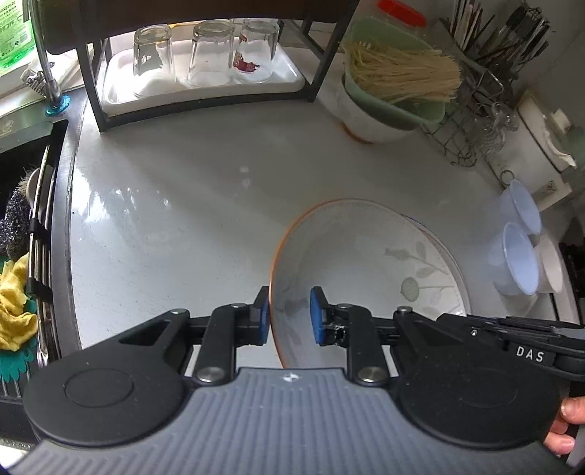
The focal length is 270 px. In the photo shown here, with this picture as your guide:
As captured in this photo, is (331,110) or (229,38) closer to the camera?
(229,38)

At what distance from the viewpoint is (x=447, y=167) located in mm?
401

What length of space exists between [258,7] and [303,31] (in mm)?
85

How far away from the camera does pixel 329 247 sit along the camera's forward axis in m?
0.196

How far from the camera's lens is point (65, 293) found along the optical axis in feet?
0.586

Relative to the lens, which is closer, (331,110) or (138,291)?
(138,291)

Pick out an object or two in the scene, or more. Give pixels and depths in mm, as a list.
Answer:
- white counter [183,205]: 247 mm

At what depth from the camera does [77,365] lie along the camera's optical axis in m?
0.050

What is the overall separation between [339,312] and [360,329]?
0.074 ft

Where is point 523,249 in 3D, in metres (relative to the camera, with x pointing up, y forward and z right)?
(-0.031, 0.339, 0.390)

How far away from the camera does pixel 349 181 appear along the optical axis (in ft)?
1.043

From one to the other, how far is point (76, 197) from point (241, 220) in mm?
180

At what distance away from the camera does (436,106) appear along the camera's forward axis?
281 mm

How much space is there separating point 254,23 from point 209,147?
18.4 centimetres

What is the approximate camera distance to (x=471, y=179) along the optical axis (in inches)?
16.29

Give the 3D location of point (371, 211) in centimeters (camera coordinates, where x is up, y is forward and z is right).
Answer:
(1.5, 20.3, 6.0)

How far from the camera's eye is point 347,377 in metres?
0.060

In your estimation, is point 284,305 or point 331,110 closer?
point 284,305
